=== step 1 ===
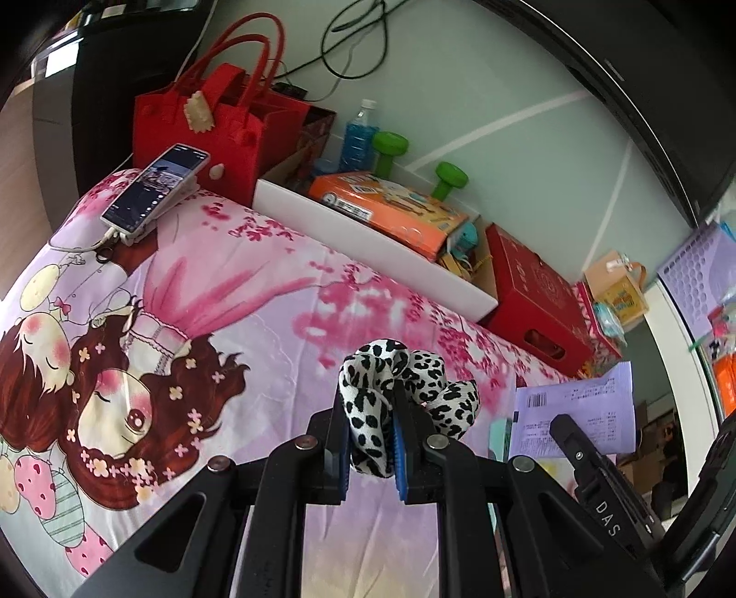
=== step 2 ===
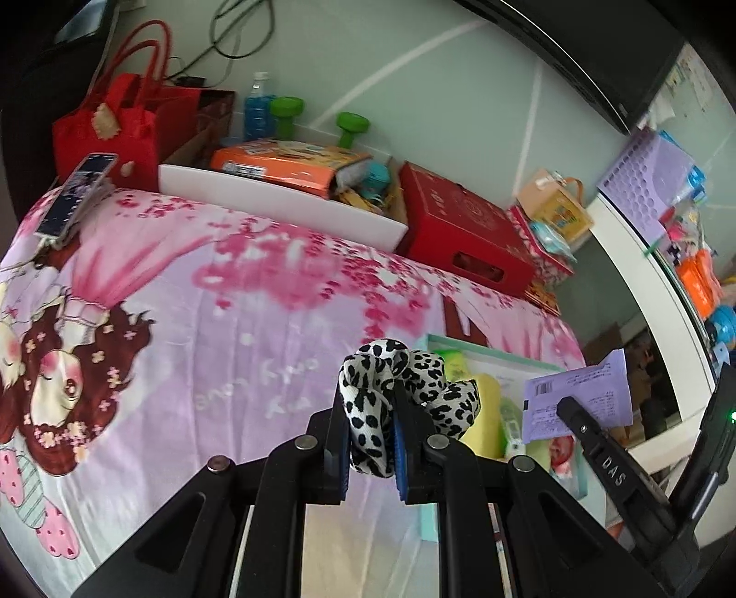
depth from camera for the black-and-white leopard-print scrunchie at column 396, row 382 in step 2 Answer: about 11.1 cm
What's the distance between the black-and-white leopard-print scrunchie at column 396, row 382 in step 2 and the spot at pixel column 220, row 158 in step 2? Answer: about 48.1 cm
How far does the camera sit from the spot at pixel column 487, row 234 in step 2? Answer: about 54.6 cm
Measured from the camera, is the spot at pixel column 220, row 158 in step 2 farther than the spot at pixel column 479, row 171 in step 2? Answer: no
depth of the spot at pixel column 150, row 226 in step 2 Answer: about 27.8 cm
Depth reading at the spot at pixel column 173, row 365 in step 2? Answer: about 21.4 cm
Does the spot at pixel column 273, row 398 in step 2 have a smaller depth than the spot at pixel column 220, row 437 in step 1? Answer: no
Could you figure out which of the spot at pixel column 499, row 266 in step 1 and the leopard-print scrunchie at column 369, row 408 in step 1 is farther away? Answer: the spot at pixel column 499, row 266 in step 1
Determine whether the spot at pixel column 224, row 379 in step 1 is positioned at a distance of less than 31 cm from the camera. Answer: yes
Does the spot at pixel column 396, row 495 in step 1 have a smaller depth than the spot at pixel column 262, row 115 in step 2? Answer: yes
